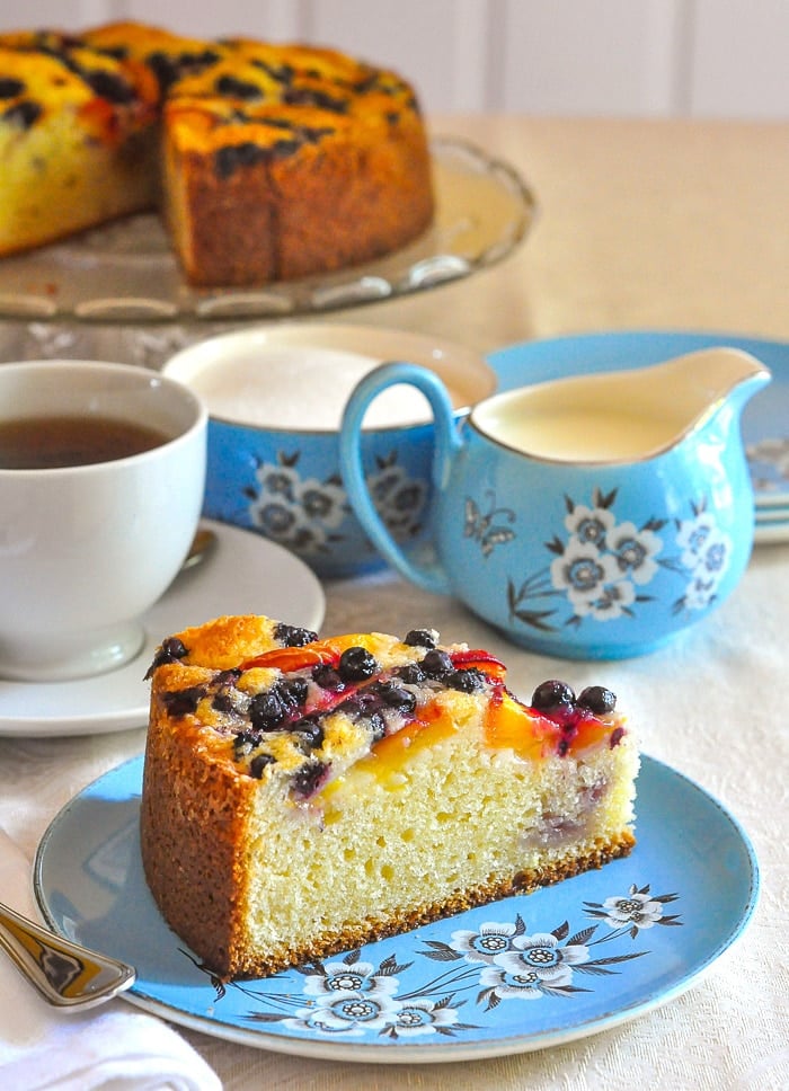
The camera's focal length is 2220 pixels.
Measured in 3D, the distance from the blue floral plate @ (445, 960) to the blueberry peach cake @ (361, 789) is 45 mm.
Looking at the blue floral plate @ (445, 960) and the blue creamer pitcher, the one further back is the blue creamer pitcher.
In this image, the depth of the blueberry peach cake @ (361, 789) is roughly 532 mm.
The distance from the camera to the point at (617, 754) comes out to 564 mm.
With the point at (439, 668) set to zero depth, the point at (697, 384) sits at 136 mm.
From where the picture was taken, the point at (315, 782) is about 521 mm away.
